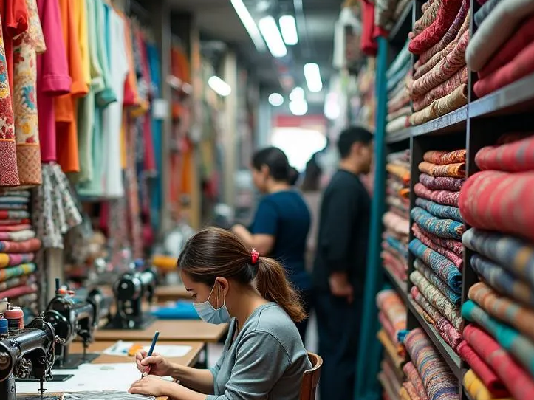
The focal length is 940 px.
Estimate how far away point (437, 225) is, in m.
3.11
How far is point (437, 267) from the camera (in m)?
3.03
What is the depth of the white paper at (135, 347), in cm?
404.7
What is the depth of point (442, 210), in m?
3.15
